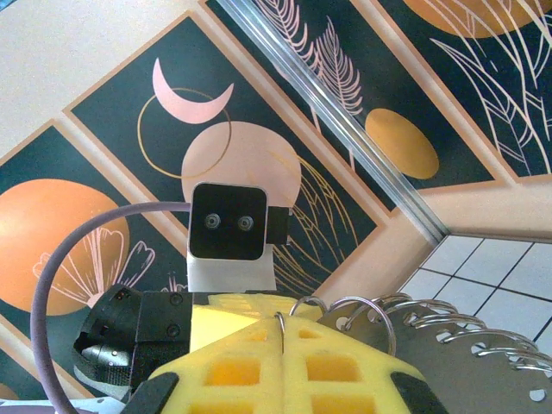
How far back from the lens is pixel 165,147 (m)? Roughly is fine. 0.69 m
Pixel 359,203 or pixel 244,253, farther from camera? pixel 359,203
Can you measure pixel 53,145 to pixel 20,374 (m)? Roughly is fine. 0.44 m
